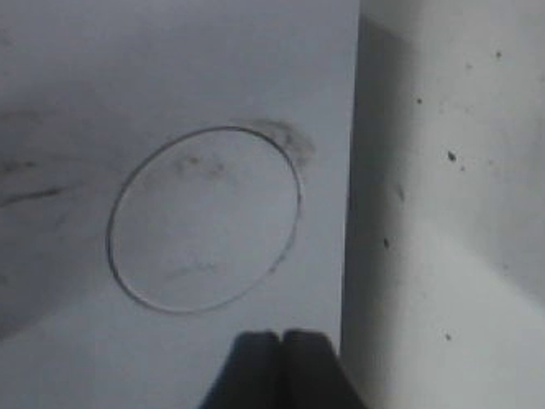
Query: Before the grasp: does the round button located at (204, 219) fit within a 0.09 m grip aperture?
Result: Yes
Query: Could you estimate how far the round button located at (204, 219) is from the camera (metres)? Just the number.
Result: 0.139
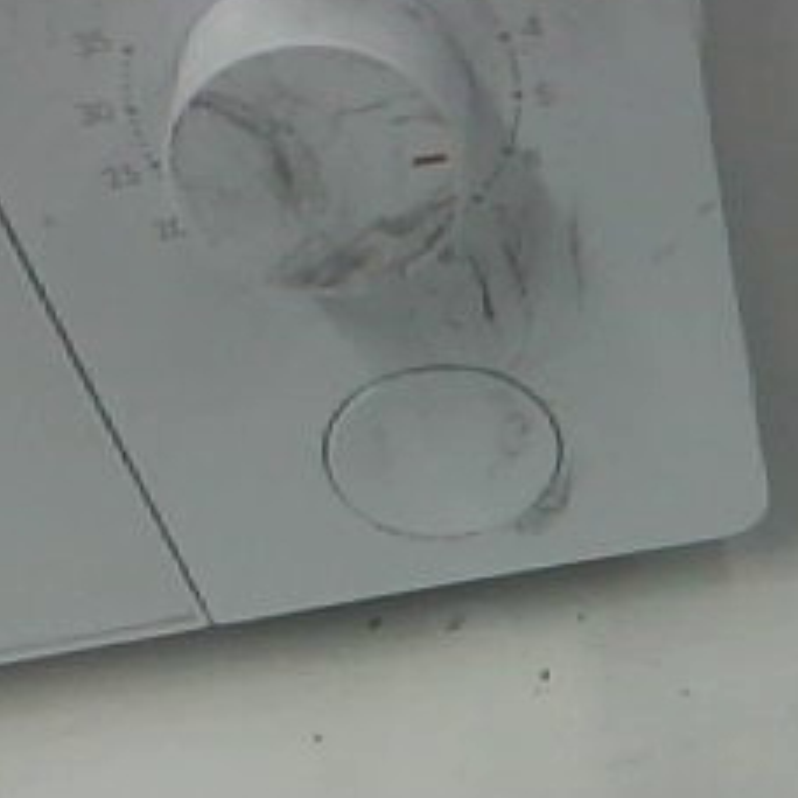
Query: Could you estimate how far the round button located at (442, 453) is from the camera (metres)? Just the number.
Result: 0.262
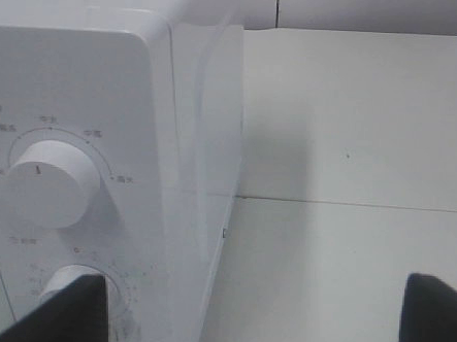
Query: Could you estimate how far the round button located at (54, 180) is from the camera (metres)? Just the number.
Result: 0.221
